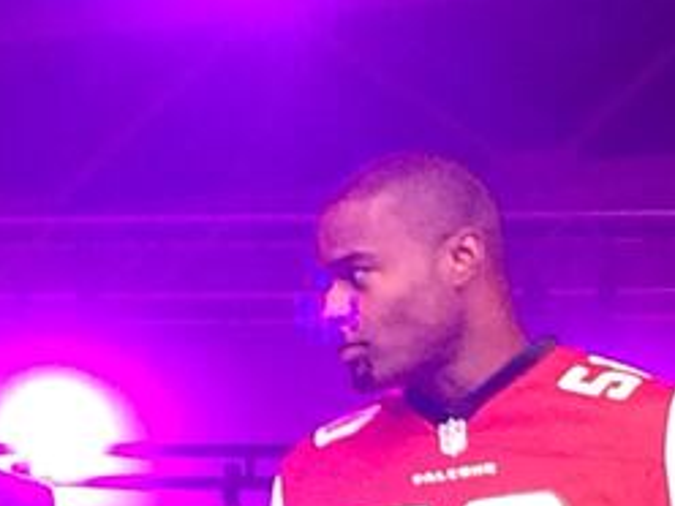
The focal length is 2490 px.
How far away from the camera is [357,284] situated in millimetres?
2952

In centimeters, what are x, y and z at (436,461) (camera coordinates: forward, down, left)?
(289, 24, -12)

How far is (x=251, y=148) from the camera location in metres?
10.4

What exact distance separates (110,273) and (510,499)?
23.5 feet

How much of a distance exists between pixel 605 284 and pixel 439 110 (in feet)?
3.05

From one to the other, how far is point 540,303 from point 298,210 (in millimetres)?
1296

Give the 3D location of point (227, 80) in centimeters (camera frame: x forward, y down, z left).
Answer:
(996, -69, 44)

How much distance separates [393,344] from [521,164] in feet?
25.1

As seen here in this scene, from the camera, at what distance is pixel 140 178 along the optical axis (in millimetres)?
10472

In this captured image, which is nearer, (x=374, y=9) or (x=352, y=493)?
(x=352, y=493)

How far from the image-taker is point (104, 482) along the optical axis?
7.40m

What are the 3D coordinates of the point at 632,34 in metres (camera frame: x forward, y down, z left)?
(10.08, -0.87, -1.17)

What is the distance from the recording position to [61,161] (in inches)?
404

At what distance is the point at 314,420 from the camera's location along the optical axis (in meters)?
11.0

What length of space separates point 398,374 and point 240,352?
786cm

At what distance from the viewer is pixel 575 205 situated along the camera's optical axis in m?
10.5

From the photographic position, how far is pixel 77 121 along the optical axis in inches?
401

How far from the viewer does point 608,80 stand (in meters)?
10.4

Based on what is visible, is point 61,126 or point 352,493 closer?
point 352,493

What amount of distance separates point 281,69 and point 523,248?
1.18 m

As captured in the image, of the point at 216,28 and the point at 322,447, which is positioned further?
the point at 216,28
